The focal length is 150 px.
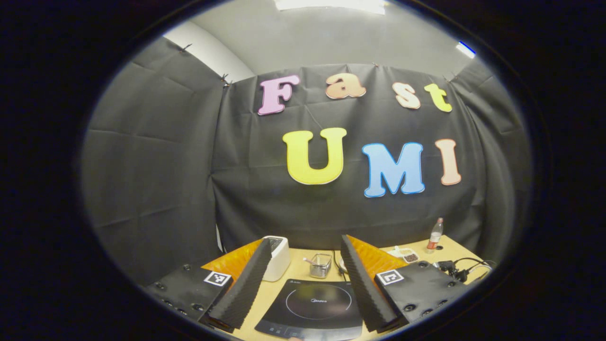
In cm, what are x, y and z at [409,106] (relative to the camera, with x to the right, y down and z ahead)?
(68.2, -48.5, 70.9)

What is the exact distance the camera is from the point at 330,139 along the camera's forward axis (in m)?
0.802

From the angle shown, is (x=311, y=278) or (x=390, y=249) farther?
(x=390, y=249)

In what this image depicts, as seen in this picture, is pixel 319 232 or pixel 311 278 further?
pixel 319 232

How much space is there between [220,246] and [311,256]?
71.7 centimetres

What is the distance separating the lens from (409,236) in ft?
2.190

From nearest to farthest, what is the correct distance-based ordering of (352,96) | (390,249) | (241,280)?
(241,280) < (390,249) < (352,96)

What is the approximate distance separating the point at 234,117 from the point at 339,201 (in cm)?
96.2

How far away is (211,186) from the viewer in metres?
0.896

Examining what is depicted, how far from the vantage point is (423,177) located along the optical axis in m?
0.674

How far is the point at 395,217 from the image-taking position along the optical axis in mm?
703

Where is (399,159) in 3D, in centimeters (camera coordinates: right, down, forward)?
(53.0, -8.3, 71.4)

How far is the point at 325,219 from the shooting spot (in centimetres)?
79.1

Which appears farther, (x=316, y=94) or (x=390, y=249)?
(x=316, y=94)

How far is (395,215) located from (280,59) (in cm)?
294.6

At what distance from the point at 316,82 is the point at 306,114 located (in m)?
0.310

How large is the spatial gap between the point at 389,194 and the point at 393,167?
6.49 inches

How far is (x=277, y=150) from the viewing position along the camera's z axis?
0.865 meters

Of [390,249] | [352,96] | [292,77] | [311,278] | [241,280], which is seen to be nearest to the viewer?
[241,280]

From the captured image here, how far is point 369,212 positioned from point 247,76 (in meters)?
2.902

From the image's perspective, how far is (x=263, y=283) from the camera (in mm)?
463

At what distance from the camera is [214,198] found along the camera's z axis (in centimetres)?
90.7

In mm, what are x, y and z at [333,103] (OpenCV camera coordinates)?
(184, -481, 820)
